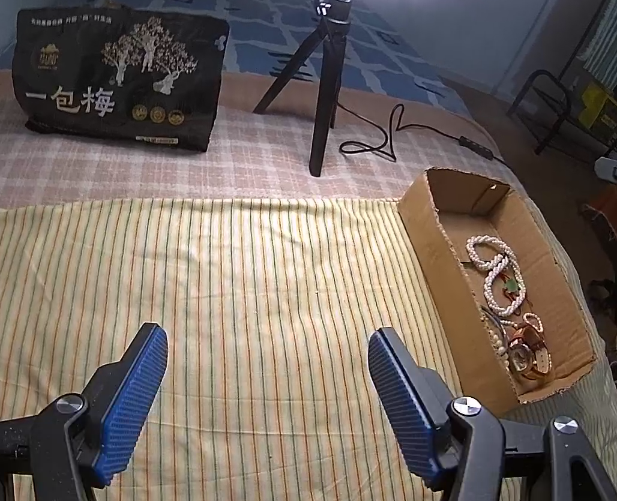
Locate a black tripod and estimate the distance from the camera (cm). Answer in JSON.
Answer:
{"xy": [326, 122], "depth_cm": 40.9}

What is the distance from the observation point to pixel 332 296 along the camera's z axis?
1.088ft

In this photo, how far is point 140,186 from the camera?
1.092ft

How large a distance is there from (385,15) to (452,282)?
169.1cm

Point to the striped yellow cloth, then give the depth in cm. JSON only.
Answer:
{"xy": [83, 278], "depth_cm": 25.8}

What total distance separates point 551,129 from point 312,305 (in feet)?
6.203

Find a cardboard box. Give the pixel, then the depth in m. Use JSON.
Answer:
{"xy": [443, 253], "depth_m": 0.335}

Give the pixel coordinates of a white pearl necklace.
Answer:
(482,261)

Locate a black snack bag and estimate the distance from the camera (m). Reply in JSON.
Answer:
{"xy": [120, 86], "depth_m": 0.314}

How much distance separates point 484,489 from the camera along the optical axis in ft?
0.179

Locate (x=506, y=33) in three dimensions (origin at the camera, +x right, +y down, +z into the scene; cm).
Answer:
(118.8, -121.5, 164.9)

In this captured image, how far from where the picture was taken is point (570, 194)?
1.555 metres

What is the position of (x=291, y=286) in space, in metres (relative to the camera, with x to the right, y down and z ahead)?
(-0.015, 0.031, 0.323)

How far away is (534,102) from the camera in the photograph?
6.606 feet

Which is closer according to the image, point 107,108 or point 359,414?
point 359,414

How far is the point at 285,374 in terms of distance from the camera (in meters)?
0.271

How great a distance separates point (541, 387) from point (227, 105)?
1.703 ft

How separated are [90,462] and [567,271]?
0.624 meters

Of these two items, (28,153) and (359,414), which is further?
(28,153)

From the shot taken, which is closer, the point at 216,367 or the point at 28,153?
the point at 216,367

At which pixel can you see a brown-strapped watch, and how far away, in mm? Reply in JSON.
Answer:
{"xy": [528, 356], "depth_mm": 318}

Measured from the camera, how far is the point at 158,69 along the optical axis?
314 mm

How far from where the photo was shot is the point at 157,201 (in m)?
0.323
